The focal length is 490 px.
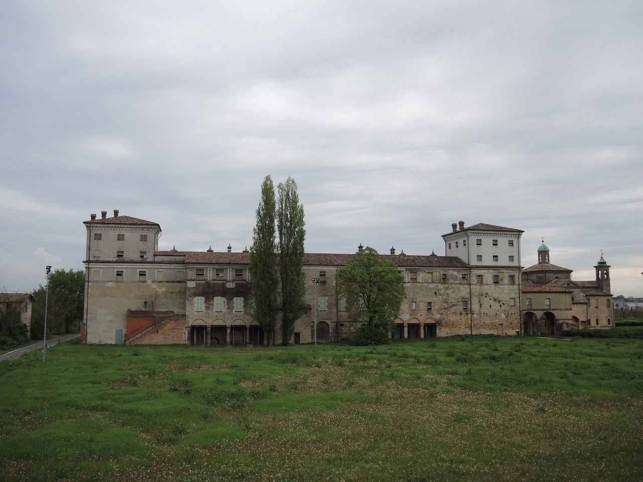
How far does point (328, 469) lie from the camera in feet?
49.4

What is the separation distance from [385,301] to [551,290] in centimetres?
3138

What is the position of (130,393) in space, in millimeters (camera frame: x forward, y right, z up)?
(24266, -9364, -7488)

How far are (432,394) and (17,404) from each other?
63.4 feet

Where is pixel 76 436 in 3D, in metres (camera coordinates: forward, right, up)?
(17.22, -8.54, -6.80)

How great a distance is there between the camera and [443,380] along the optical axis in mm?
29375

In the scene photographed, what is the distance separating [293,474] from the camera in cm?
1468

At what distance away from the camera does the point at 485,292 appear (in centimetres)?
6750

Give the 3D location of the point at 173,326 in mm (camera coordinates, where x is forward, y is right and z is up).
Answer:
(55344, -16573, -9539)

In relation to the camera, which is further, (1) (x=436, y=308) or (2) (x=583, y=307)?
(2) (x=583, y=307)

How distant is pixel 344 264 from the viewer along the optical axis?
62250 mm

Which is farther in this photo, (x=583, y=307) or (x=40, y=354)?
(x=583, y=307)

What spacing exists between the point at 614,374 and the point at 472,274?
1467 inches

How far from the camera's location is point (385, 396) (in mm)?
24969

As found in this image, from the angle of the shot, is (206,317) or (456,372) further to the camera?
(206,317)

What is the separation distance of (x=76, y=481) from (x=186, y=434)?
480cm

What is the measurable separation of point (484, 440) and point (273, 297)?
3843cm

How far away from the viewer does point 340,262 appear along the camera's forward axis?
62688 mm

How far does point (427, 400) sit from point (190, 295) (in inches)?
1539

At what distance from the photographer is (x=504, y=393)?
1022 inches

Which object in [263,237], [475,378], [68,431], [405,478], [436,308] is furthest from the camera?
[436,308]

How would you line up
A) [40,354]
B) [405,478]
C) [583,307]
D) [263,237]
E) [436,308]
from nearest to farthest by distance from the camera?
[405,478]
[40,354]
[263,237]
[436,308]
[583,307]

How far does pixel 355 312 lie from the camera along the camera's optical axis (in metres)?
57.0
